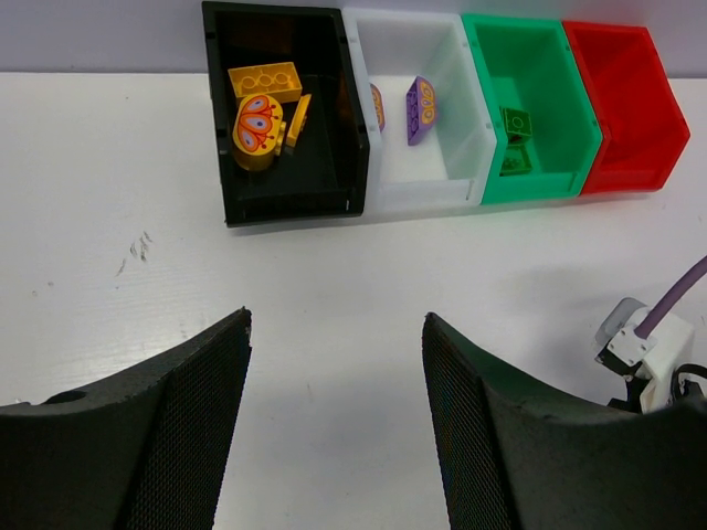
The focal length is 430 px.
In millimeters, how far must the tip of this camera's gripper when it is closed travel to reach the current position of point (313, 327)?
237

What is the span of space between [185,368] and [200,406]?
14 mm

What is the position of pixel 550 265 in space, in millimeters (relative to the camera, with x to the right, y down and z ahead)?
(212, -2, 460)

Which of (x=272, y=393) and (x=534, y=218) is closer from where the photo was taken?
(x=272, y=393)

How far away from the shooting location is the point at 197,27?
0.38 meters

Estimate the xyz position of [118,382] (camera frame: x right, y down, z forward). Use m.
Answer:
(-0.046, 0.023, 0.085)

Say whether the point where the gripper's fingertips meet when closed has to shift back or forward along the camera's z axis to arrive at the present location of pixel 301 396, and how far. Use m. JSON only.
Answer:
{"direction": "forward", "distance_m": 0.214}

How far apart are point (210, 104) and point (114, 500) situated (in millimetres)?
410

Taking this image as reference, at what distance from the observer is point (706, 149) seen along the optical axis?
0.57 meters

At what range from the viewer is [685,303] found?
1.612 feet

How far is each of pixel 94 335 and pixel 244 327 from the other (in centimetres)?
26.0

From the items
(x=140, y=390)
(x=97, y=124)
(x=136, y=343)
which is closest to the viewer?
(x=140, y=390)

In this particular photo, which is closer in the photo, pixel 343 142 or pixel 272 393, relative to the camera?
pixel 272 393

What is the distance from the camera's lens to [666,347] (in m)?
0.28

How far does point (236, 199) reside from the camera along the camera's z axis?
13.69 inches

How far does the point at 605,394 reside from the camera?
434 mm

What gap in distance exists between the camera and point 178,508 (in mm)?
90

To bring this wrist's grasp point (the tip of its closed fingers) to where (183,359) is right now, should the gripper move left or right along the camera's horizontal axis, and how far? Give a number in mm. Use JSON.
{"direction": "left", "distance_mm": 32}

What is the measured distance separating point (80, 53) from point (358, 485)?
17.45 inches

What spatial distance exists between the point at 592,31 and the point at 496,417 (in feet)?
1.77

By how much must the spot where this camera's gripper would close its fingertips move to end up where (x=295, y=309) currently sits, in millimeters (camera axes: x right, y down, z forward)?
(-44, 19, 233)

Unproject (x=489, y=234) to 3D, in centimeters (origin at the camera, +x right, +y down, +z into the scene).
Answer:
(14.4, -3.5, 45.2)

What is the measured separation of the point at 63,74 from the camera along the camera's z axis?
1.276 ft

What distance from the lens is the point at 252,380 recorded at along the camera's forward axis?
0.36 m

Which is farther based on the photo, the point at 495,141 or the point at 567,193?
the point at 567,193

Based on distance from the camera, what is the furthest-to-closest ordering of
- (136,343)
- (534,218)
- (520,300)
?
(534,218), (520,300), (136,343)

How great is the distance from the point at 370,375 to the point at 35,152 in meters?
0.35
